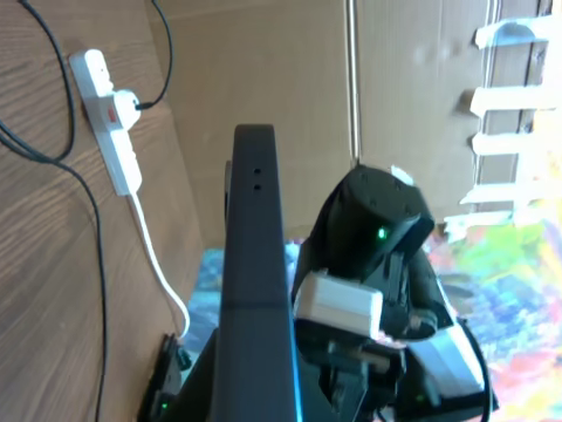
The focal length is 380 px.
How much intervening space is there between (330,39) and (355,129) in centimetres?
21.7

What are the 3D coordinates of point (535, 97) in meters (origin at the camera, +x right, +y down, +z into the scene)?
(0.598, -0.266, 0.927)

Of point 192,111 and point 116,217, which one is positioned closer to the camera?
point 116,217

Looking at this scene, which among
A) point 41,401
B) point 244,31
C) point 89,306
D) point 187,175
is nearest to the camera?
point 41,401

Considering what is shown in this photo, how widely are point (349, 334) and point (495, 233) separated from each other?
1.071m

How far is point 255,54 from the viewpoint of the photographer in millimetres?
861

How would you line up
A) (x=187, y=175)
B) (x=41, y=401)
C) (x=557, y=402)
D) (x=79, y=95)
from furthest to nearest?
1. (x=557, y=402)
2. (x=187, y=175)
3. (x=79, y=95)
4. (x=41, y=401)

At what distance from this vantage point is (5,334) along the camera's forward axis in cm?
31.9

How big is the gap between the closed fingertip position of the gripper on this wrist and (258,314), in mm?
27

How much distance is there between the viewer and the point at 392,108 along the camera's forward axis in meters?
0.926

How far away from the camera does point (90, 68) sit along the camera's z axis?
48.2 centimetres

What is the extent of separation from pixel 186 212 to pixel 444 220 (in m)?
0.695

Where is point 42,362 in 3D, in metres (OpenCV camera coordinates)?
(-0.237, 0.151, 0.362)

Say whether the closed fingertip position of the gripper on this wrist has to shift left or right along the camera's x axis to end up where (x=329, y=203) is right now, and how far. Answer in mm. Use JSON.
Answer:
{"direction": "right", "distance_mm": 44}

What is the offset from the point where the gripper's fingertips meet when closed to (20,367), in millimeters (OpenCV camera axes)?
(-232, 110, 237)

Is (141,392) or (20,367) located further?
(141,392)

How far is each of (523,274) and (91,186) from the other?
1.205 metres

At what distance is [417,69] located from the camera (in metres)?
0.889

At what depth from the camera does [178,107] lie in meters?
0.909

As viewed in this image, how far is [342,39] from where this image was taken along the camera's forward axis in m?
0.853

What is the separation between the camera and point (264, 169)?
107 millimetres

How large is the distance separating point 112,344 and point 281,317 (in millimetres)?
515

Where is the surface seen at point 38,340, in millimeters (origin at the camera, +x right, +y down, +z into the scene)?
(-241, 128, 360)

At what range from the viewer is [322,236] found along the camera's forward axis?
0.299 meters

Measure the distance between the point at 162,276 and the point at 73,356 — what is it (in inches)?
11.18

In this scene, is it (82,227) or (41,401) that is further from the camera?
(82,227)

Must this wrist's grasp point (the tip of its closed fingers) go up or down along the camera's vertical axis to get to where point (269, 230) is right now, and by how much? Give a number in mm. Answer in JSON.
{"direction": "up", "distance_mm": 29}
